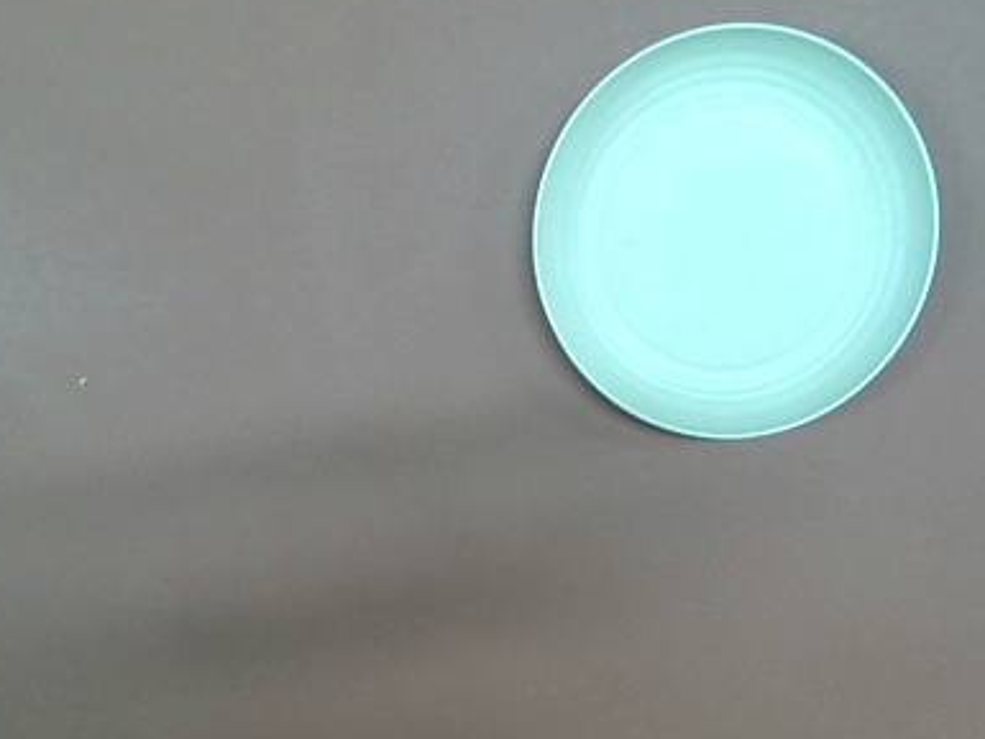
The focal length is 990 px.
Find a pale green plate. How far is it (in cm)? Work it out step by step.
Position in the image: (738, 221)
Opposite edges: (735, 26), (735, 435)
Apparent span = 435 - 26 = 409 px
Actual span: about 22.4 cm
Distance = focal length * actual span / apparent span = 990 * 22.4 / 409 = 54.2 cm
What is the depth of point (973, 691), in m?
0.630
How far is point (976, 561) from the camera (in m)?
0.610
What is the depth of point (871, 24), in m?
0.544
